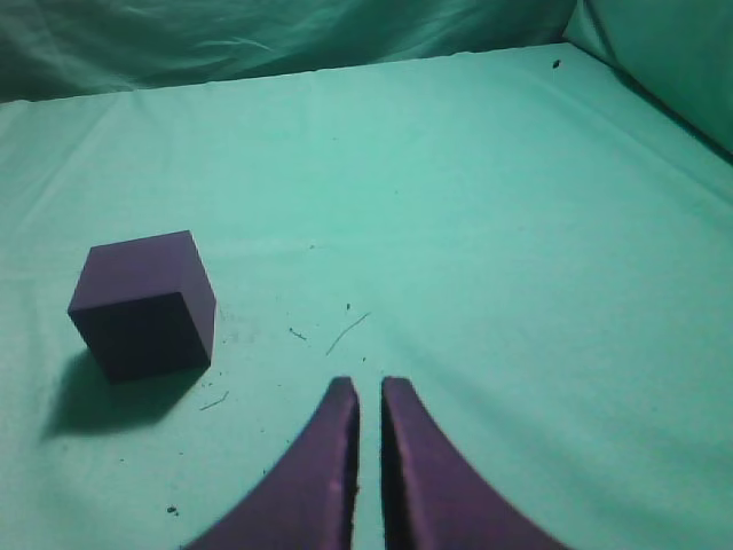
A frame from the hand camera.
Is the cube block seen at (144, 301) nearer than 0.49 m to the camera or not?
yep
Compute the depth of the surface at (688, 214) in camera coordinates. Use a full sentence.
The distance between the lens and the surface at (688, 214) is 0.363 m.
Find the real distance, not the image one, between the surface at (407, 392) and the cube block seen at (144, 301). Use a full sentence.
The distance of the surface at (407, 392) from the cube block seen at (144, 301) is about 0.196 m.
